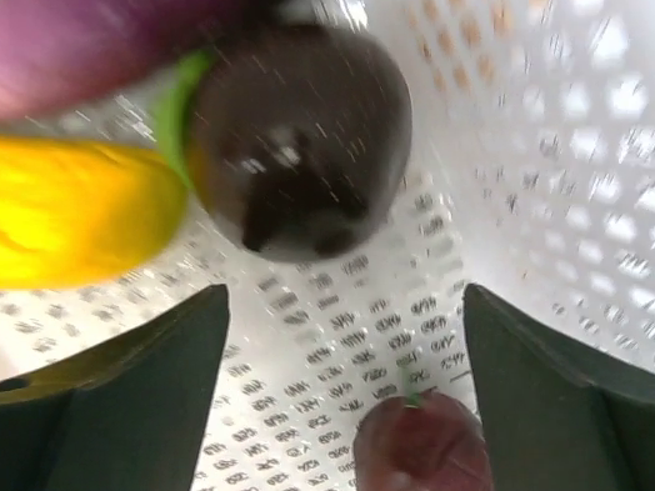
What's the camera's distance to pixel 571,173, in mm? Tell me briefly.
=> 114 millimetres, roughly.
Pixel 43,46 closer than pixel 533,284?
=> Yes
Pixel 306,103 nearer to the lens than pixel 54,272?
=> Yes
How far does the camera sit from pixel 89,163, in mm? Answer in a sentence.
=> Pixel 89,163 sits about 146 millimetres away.
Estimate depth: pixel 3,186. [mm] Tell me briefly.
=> About 139 millimetres from the camera.
